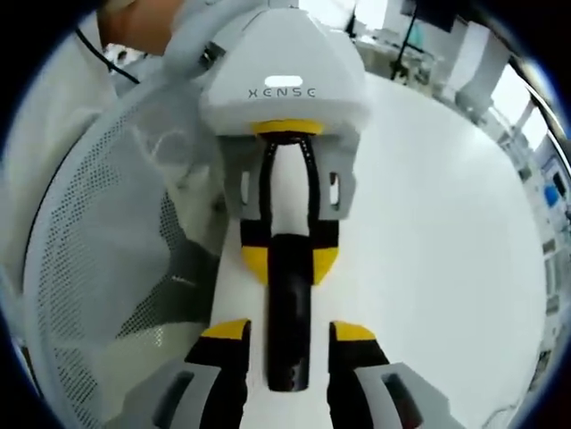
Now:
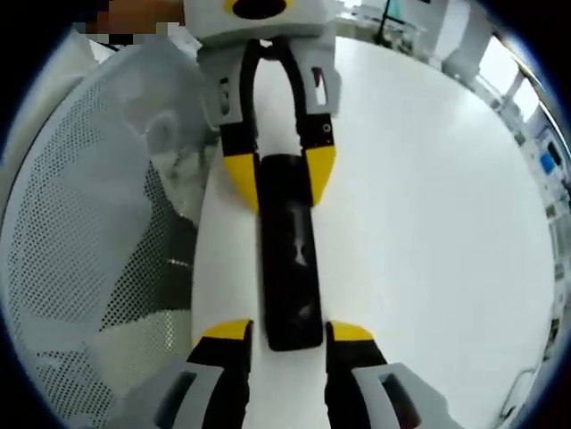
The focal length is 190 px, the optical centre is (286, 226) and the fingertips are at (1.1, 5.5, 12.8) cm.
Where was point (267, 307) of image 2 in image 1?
[270, 356]
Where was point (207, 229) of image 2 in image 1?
[223, 288]
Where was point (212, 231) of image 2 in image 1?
[227, 289]
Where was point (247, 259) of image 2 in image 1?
[256, 318]
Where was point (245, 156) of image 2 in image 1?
[261, 249]
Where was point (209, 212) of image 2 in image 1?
[225, 274]
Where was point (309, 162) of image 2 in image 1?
[314, 258]
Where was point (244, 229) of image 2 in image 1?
[255, 293]
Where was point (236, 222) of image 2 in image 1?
[248, 287]
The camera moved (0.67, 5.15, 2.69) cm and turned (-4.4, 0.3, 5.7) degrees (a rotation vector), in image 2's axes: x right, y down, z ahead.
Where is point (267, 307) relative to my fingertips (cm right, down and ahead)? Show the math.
In image 1: (270, 356)
Lens distortion: too large to triangulate
Depth by eye ≈ 13.7 cm
Right of the camera ≈ -1.5 cm
Down from the camera ≈ 6.2 cm
From the fingertips = (right, down, depth) - fingertips = (-1.5, 6.2, 13.7) - (1.1, 5.5, 12.8) = (-2.6, 0.7, 0.9) cm
If I closed now, would that point be between the fingertips? maybe
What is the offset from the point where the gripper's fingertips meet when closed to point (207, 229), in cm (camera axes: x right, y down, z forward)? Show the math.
In image 1: (223, 288)
Lens distortion: too large to triangulate
Depth by eye ≈ 15.7 cm
Right of the camera ≈ -6.9 cm
Down from the camera ≈ 0.2 cm
From the fingertips = (right, down, depth) - fingertips = (-6.9, 0.2, 15.7) - (1.1, 5.5, 12.8) = (-8.0, -5.3, 2.9) cm
If I closed now, would that point be between the fingertips? no
